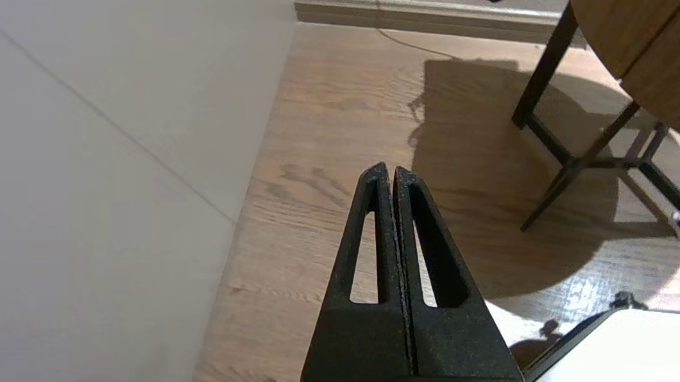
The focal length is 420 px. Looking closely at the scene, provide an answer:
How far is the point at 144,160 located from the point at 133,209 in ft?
0.22

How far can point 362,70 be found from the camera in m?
1.02

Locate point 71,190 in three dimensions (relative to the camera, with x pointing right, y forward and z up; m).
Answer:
(-0.276, 0.439, 0.001)

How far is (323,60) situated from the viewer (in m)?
1.05

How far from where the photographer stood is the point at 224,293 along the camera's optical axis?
33.97 inches

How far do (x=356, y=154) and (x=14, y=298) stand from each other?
66.4 cm

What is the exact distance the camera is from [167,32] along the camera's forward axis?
0.57 meters

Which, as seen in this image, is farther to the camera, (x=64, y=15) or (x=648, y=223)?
(x=648, y=223)

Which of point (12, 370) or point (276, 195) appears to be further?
point (276, 195)

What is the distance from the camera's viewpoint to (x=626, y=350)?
0.44 metres

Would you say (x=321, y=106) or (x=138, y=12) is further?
(x=321, y=106)

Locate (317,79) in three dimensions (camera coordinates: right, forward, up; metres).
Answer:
(-0.054, 1.033, 0.276)

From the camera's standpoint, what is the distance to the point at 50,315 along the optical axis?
435 millimetres

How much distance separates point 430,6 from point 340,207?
521mm

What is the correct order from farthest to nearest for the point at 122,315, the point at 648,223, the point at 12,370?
the point at 648,223 > the point at 122,315 > the point at 12,370

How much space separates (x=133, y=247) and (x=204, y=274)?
0.24 m

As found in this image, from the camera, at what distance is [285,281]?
85.4cm

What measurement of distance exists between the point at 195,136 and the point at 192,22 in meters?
0.17

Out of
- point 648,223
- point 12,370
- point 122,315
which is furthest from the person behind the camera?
point 648,223

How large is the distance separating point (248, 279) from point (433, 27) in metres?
0.73

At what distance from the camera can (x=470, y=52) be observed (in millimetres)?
998

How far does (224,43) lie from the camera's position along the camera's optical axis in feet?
2.40

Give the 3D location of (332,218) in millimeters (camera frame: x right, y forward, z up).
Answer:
(-15, 889, -58)
